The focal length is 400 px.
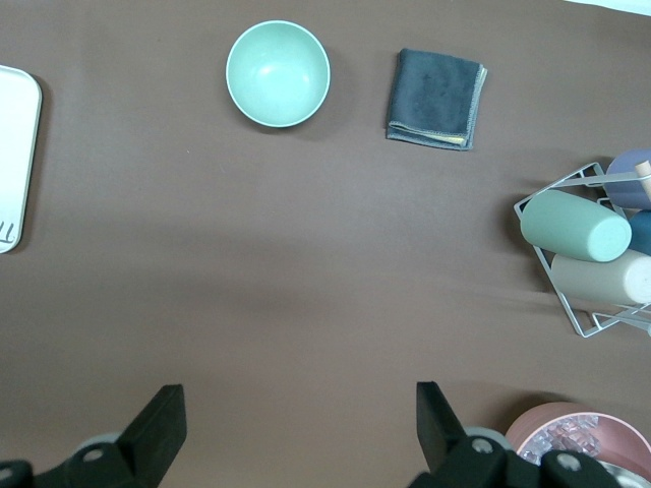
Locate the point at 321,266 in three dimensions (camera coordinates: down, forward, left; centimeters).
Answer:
(3.1, 58.5, 0.9)

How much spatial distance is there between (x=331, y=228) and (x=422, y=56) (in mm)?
272

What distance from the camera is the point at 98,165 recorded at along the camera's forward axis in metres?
0.572

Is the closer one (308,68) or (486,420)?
(308,68)

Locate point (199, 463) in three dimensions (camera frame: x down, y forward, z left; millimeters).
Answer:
(341, 612, 201)

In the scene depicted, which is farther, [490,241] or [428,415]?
[490,241]

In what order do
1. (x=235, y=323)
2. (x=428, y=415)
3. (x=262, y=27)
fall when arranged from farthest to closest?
(x=235, y=323)
(x=262, y=27)
(x=428, y=415)

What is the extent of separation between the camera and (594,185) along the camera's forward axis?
1.859ft

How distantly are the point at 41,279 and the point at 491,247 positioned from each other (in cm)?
67.6

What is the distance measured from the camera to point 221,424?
60.7cm

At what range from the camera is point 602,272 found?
45.4 cm

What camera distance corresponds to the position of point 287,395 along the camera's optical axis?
603 millimetres

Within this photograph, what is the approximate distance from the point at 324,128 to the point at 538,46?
327 mm

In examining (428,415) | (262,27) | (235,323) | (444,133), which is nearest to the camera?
(428,415)

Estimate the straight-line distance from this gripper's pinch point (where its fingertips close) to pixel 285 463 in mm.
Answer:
532

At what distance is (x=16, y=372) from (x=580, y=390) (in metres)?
0.868

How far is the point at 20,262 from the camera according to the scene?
585mm

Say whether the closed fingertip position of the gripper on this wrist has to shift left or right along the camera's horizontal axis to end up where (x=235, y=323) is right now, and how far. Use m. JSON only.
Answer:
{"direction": "left", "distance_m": 0.128}

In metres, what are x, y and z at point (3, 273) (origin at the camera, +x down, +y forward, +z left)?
(0.043, 0.586, 0.488)

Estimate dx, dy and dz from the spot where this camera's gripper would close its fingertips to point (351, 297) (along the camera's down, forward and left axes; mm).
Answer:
(17, 425, -46)

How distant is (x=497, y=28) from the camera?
0.555 metres

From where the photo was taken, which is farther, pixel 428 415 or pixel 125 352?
pixel 125 352

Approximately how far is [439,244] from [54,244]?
574mm

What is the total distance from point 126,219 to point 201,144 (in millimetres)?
157

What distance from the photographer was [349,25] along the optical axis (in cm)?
55.5

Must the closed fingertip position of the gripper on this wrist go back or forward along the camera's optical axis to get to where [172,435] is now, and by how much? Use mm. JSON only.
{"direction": "back", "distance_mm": 28}

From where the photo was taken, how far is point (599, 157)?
0.569 metres
